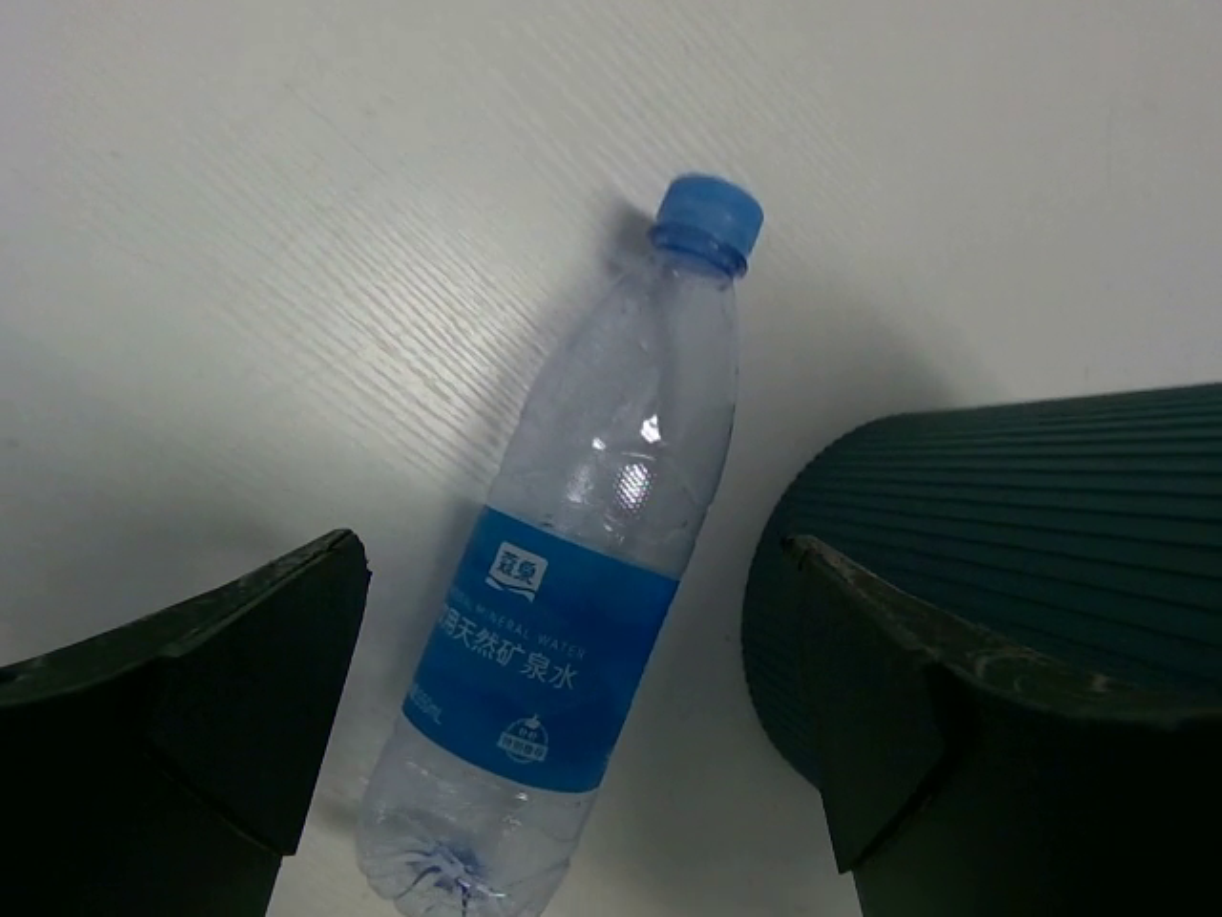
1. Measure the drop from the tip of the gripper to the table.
10.6 centimetres
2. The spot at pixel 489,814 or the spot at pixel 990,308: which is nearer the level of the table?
the spot at pixel 990,308
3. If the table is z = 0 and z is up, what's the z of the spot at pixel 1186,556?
15.0 centimetres
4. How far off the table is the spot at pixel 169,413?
0.0 centimetres
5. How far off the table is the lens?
24.6 centimetres
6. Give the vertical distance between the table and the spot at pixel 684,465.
5.3 centimetres
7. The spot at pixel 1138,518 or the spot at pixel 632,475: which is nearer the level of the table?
the spot at pixel 632,475
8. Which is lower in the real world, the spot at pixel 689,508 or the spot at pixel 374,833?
the spot at pixel 374,833
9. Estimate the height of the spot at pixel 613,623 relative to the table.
6.5 centimetres
